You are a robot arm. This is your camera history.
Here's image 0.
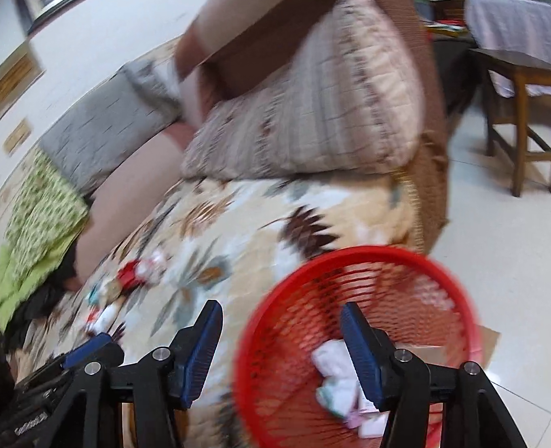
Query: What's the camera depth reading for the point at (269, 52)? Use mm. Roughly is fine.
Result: 559 mm
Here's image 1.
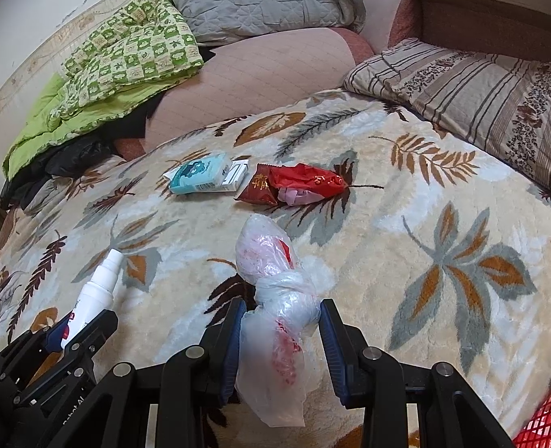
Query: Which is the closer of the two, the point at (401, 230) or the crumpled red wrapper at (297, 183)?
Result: the point at (401, 230)
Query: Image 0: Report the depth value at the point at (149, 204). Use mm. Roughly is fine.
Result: 806 mm
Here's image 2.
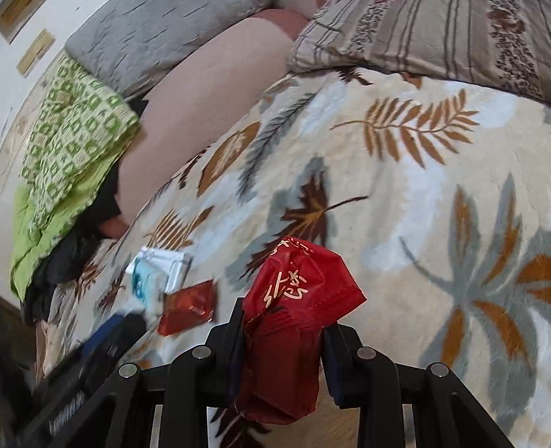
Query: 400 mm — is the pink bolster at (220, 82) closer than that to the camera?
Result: no
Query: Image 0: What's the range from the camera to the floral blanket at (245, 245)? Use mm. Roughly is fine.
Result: 350 mm
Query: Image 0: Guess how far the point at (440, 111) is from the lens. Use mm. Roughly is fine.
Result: 397 mm
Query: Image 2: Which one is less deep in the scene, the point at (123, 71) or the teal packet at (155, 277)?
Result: the teal packet at (155, 277)
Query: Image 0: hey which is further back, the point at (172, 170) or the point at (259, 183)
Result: the point at (172, 170)
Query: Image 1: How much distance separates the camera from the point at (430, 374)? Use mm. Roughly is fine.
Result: 59 mm
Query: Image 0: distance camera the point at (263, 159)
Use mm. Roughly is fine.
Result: 471 mm
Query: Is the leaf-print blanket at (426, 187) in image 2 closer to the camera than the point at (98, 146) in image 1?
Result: yes
